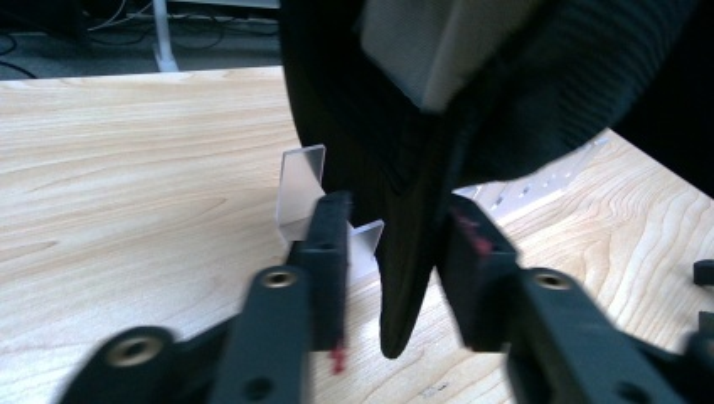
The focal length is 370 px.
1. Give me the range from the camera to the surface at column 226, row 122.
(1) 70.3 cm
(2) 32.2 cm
(2)
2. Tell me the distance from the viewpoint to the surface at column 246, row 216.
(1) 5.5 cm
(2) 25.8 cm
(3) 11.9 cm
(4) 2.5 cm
(2)
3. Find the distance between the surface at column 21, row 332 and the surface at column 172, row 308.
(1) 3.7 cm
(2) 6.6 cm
(2)
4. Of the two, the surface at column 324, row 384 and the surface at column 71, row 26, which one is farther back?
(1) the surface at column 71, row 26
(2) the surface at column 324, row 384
(1)
